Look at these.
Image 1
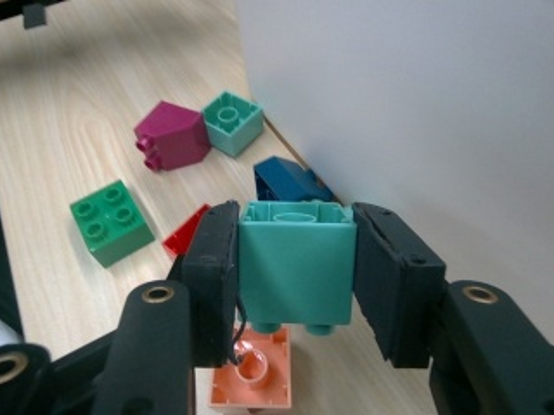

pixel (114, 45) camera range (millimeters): 328
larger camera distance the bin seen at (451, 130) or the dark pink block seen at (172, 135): dark pink block
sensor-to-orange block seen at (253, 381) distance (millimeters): 144
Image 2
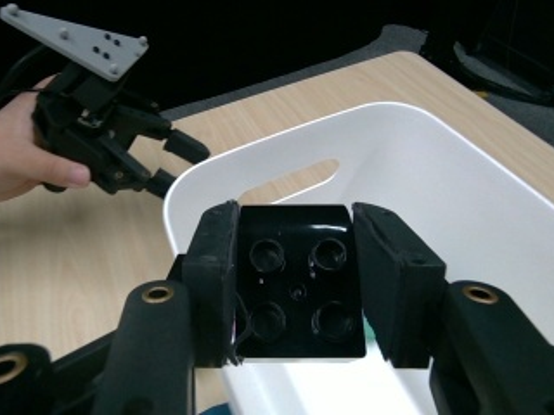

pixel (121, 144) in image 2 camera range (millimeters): 344
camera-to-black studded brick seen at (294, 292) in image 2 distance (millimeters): 95
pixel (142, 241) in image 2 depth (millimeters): 361
